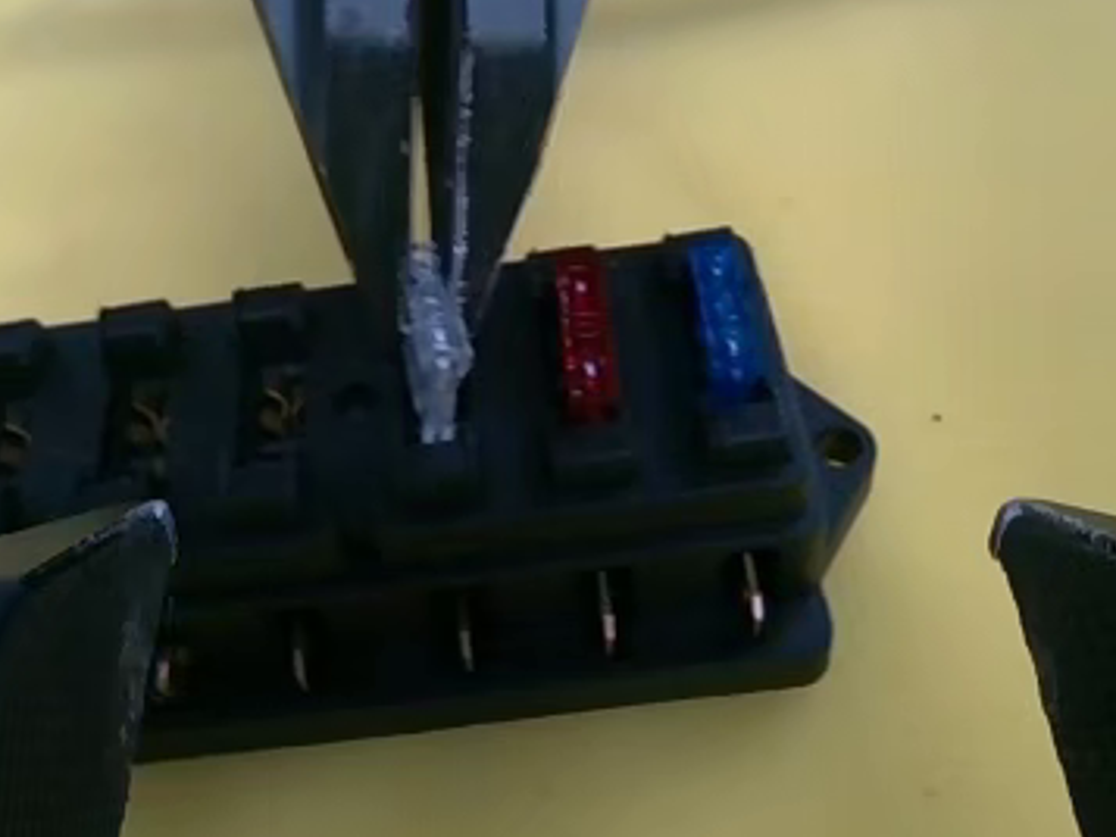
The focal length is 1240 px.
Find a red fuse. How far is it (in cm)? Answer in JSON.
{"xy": [589, 376], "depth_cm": 12.7}
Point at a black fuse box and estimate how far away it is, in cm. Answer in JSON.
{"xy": [626, 526], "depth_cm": 12.5}
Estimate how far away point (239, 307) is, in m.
0.138
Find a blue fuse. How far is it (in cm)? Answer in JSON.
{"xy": [723, 288], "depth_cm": 13.3}
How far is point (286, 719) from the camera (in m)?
0.131
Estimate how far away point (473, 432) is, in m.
0.127
